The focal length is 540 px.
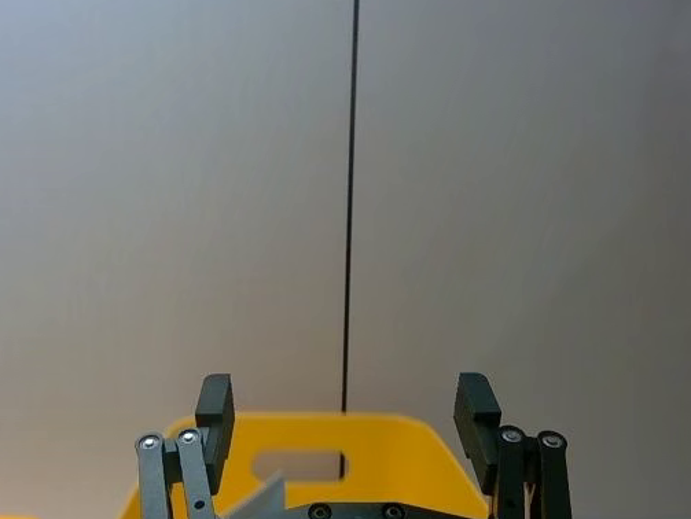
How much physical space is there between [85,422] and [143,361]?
70mm

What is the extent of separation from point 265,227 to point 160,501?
31.0 cm

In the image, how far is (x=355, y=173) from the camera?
1.420 feet

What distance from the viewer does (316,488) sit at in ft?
1.414

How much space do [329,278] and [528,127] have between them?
7.90 inches

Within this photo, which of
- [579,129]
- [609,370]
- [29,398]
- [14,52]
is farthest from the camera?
[609,370]

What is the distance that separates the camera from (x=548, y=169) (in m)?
0.452

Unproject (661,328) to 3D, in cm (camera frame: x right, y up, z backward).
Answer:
(27.5, -6.1, -48.2)

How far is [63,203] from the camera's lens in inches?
15.78

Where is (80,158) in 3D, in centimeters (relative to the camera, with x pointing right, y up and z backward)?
(-20.1, 7.7, -40.0)

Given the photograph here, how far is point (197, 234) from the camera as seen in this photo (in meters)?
0.419

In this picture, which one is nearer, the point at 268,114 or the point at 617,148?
the point at 268,114

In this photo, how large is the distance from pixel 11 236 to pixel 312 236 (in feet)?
0.759

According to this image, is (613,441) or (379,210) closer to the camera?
(379,210)

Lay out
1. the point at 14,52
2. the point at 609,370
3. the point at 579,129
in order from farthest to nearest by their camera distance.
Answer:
the point at 609,370
the point at 579,129
the point at 14,52

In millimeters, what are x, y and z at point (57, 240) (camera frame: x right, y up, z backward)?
(-222, 14, -402)

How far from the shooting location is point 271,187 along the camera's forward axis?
424 mm

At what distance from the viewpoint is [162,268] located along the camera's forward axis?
1.371 ft

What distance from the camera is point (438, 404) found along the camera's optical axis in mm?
465

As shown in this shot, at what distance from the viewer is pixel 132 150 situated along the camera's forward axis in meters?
0.405

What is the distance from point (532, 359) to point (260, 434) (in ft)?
0.787

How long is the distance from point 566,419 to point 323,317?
23.7 centimetres

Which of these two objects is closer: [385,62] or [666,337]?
[385,62]
